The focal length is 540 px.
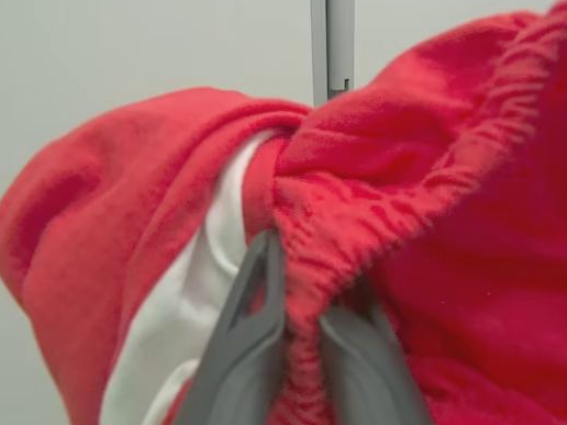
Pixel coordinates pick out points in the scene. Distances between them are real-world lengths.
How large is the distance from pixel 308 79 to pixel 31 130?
36.2 cm

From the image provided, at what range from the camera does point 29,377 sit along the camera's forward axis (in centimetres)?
65.9

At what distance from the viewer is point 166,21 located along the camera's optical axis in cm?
62.3

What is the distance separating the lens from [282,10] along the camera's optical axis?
0.700 m

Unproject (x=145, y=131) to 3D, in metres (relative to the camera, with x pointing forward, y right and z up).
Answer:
(0.125, -0.031, 0.019)

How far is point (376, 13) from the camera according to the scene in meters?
0.782

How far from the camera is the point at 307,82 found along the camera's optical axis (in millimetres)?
757

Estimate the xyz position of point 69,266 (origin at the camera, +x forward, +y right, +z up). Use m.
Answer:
(0.125, -0.048, -0.012)

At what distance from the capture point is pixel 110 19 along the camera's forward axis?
1.932 ft

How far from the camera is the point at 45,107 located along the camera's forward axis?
1.904 ft

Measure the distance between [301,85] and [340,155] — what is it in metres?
0.672

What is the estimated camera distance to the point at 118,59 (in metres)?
0.607

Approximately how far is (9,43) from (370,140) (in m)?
0.553

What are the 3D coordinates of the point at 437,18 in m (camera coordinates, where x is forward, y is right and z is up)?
(0.851, 0.251, 0.315)

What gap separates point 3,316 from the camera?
621 millimetres
